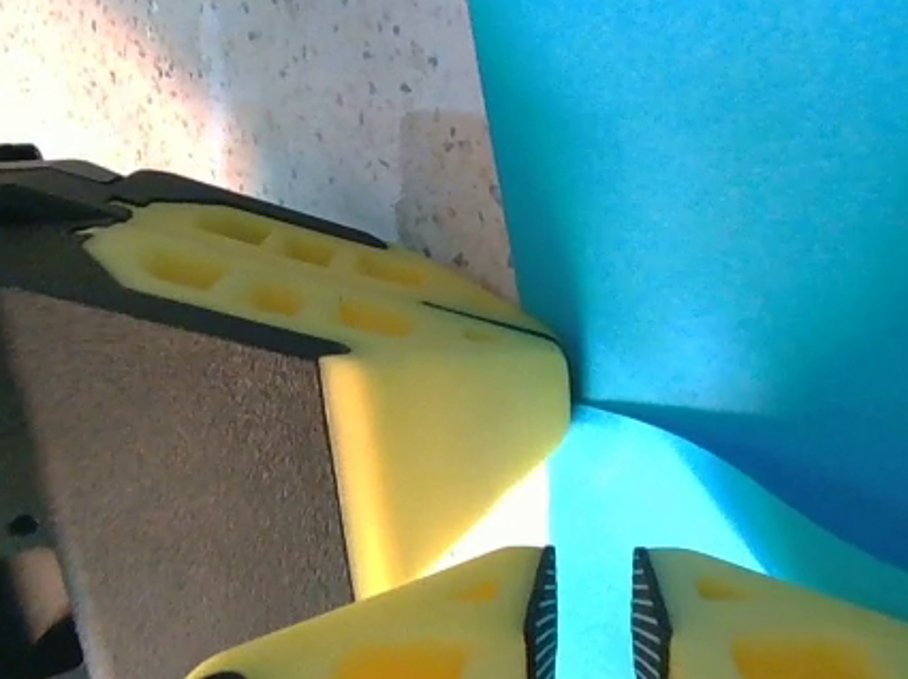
Is the paper at pixel (857,120) positioned to the left or right of the gripper in this frame?
Right, judging by the image.
How far does the arm still need to advance before the fingertips are even with the paper at pixel (857,120)?
Roughly 1.7 centimetres.
in gripper frame, up/down to the paper at pixel (857,120)?
That's 4.8 centimetres up, gripper frame.
